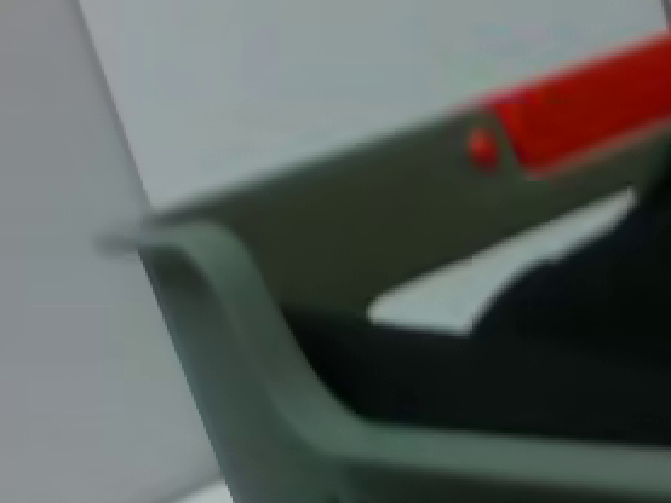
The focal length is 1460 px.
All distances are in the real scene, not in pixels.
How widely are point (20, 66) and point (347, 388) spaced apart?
1.976 ft

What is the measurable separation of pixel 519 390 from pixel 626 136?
0.181 m

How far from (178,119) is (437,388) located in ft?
1.961

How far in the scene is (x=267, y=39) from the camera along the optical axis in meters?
0.756

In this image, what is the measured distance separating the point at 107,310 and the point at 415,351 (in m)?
0.609

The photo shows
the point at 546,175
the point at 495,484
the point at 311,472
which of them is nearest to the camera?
the point at 495,484

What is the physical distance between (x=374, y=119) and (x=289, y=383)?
48.8cm

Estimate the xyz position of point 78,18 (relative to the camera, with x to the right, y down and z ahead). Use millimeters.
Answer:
(-140, -127, 837)

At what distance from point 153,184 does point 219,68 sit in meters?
0.098

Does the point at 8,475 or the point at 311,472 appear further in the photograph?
the point at 8,475

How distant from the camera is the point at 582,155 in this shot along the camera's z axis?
386mm

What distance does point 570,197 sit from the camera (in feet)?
1.255

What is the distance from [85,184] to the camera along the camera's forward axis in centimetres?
83.5

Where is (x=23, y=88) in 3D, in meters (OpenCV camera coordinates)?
(-0.167, -0.087, 0.818)

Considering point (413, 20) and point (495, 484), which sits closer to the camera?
point (495, 484)

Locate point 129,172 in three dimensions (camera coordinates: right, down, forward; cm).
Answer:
(-11.6, -4.4, 84.8)

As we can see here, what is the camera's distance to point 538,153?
37.9 cm

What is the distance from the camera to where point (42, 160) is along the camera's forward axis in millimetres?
822

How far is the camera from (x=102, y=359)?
83.5 cm

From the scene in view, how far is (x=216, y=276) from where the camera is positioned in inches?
9.68

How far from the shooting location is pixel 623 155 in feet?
1.281

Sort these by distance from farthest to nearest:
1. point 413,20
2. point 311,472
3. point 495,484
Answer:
point 413,20
point 311,472
point 495,484
